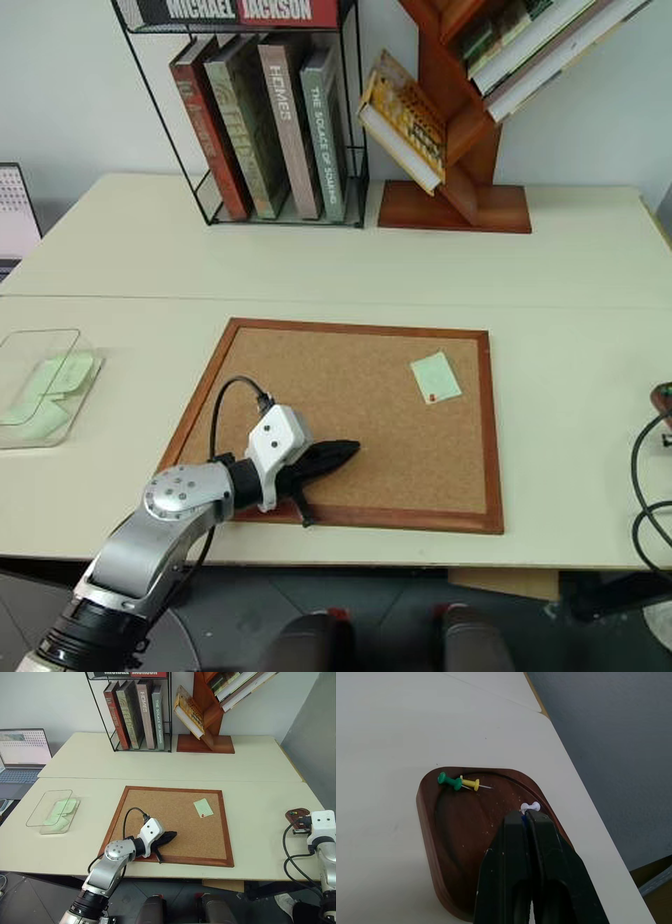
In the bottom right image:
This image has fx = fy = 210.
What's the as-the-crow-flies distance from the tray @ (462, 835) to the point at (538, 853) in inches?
I'd say 2.4 inches.
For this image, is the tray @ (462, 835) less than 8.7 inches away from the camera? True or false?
true
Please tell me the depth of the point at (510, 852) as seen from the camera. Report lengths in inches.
Maybe 2.5 inches.
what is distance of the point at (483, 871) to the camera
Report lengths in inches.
Estimated at 2.4 inches.
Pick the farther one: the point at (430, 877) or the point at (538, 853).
The point at (430, 877) is deeper.
